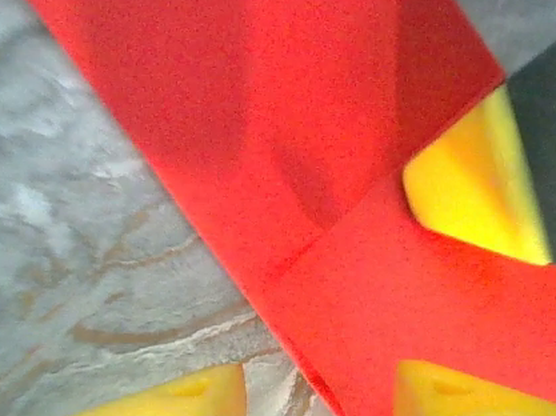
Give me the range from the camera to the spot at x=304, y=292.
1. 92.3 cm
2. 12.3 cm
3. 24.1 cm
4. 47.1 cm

2

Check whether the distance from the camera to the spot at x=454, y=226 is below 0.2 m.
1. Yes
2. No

1

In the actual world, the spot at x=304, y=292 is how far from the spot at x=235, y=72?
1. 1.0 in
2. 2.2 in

2

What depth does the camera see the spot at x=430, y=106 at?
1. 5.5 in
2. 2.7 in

1

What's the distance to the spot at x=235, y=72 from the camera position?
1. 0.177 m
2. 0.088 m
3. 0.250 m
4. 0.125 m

4

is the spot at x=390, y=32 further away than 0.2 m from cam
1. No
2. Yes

1

